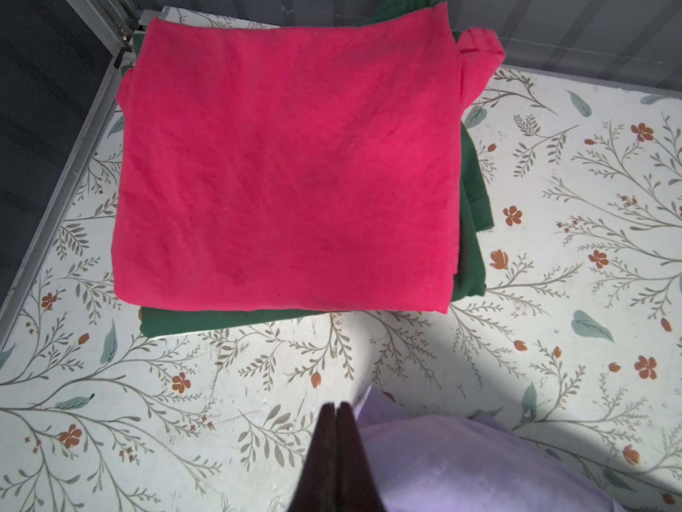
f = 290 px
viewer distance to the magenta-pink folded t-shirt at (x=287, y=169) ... 18.8 centimetres
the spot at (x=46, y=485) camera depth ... 20.9 centimetres
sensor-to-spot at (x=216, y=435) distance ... 21.6 centimetres
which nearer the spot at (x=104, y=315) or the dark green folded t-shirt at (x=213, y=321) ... The dark green folded t-shirt at (x=213, y=321)
